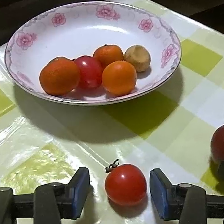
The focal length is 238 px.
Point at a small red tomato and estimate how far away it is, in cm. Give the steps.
Location: (125, 184)
Edge pixels: (124, 207), (127, 163)
Apparent span = sqrt((127 - 124)**2 + (207 - 163)**2) = 44 px
Real span ~ 3.0 cm
Distance = focal length * real span / apparent span = 238 * 3.0 / 44 = 16.2 cm
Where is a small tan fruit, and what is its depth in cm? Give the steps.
Location: (137, 58)
Edge pixels: (129, 47), (148, 68)
Apparent span = sqrt((148 - 129)**2 + (68 - 47)**2) = 28 px
Real span ~ 2.9 cm
Distance = focal length * real span / apparent span = 238 * 2.9 / 28 = 24.6 cm
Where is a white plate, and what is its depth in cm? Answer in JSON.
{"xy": [85, 24], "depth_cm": 29.3}
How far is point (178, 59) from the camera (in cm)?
21.9
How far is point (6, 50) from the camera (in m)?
0.220
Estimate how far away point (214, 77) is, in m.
0.258
